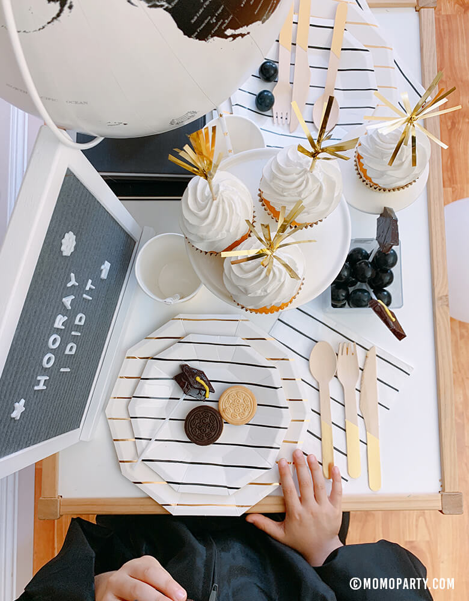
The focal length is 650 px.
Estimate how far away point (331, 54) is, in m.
0.774
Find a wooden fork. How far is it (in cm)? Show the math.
Location: (350, 404)
Opposite edges: (344, 342), (354, 477)
Size in pixels = √((354 − 344)² + (477 − 342)²) = 135 px
Actual size ≈ 15.4 cm
Distance from the camera = focal length × actual size ÷ size in pixels = 650 × 15.4 ÷ 135 = 74.1 cm
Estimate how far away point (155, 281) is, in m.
0.753
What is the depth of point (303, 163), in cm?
60.7
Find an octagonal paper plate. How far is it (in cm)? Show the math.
Location: (129, 439)
Opposite edges: (165, 507), (245, 318)
Size in pixels = √((245 − 165)² + (507 − 318)²) = 205 px
Actual size ≈ 23.2 cm
Distance from the camera = focal length × actual size ÷ size in pixels = 650 × 23.2 ÷ 205 = 73.6 cm
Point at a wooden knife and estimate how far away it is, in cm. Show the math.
Location: (371, 417)
Opposite edges: (370, 348), (374, 489)
Size in pixels = √((374 − 370)² + (489 − 348)²) = 141 px
Actual size ≈ 16.0 cm
Distance from the camera = focal length × actual size ÷ size in pixels = 650 × 16.0 ÷ 141 = 73.8 cm
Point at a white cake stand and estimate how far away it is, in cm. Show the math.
Location: (313, 252)
Opposite edges: (220, 168), (343, 263)
Size in pixels = √((343 − 220)² + (263 − 168)²) = 155 px
Actual size ≈ 16.4 cm
Distance from the camera = focal length × actual size ÷ size in pixels = 650 × 16.4 ÷ 155 = 68.8 cm
